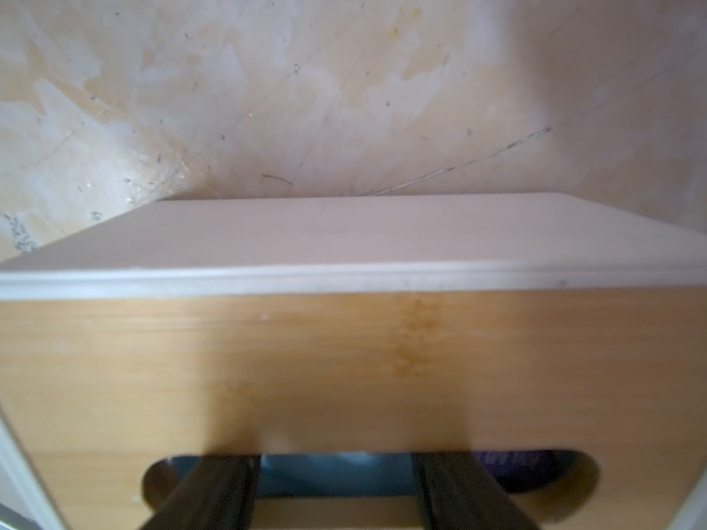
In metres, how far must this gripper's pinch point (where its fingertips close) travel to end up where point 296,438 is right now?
0.032

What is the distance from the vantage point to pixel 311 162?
4.07 inches

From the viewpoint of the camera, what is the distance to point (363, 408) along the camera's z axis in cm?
6.5

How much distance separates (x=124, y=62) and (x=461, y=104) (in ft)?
0.358

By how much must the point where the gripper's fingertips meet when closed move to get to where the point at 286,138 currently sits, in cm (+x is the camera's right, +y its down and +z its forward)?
(-1.6, -9.0, 0.4)

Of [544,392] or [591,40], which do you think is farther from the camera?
[591,40]

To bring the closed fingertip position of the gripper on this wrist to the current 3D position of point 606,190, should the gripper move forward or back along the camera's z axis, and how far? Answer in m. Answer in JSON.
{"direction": "forward", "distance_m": 0.018}

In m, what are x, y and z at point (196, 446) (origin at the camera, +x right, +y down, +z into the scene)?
(-0.035, 0.038, 0.064)

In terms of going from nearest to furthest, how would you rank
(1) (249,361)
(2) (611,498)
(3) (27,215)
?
(1) (249,361)
(2) (611,498)
(3) (27,215)

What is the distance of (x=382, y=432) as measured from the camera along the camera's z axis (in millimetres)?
68

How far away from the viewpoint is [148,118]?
3.71 inches

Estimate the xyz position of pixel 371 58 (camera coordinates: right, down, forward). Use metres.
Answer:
(0.005, -0.061, 0.093)

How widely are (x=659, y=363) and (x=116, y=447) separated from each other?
117 mm

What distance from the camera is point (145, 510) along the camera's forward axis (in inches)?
2.81

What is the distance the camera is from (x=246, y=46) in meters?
0.089

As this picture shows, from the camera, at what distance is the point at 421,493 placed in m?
0.081

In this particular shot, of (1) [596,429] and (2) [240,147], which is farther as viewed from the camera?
(2) [240,147]

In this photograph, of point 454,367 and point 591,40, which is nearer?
point 454,367

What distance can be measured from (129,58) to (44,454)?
10.4 cm

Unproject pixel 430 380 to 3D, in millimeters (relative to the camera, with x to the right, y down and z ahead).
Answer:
(16, 22, 64)

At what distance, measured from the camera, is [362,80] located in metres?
0.095

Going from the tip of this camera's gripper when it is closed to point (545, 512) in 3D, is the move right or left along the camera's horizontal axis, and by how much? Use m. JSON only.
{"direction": "right", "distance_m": 0.057}

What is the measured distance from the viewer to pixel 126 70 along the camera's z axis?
0.292ft

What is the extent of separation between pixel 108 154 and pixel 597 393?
15.4 centimetres

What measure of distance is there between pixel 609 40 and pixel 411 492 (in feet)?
0.458

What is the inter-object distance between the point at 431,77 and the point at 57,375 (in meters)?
0.122

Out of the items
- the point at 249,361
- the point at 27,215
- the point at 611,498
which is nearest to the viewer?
the point at 249,361
